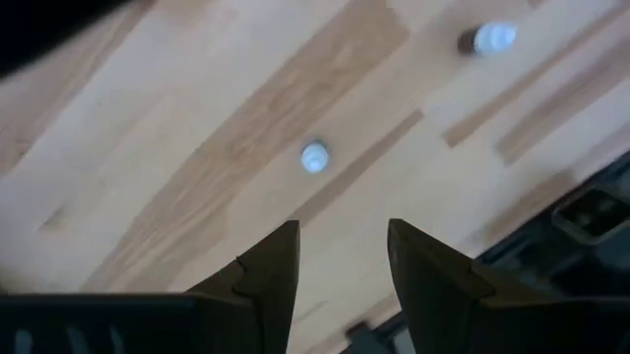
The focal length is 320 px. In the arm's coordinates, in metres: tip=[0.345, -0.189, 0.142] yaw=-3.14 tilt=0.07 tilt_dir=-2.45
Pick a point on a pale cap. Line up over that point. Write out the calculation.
Pale cap: pixel (313, 155)
Going straight down, the gripper lands at: (321, 151)
Error right in the picture ≈ -0.006 m
Error up in the picture ≈ -0.002 m
Picture right, in the arm's axes = (cos(yaw), sin(yaw)) = (cos(-3.14), sin(-3.14)) = (-1.000, -0.002)
Picture up, in the arm's axes = (-sin(yaw), cos(yaw)) = (0.002, -1.000)
Move = error right × picture right + error up × picture up = -0.006 × (-1.000, -0.002) + (-0.002) × (0.002, -1.000) = (0.006, 0.002) m
Target = tip + move = (0.345, -0.189) + (0.006, 0.002) = (0.351, -0.187) m
Length of the move = √(0.006² + 0.002²) = 0.006 m
Lined up to begin with (within 0.02 m)? 0.006 < 0.02, so yes
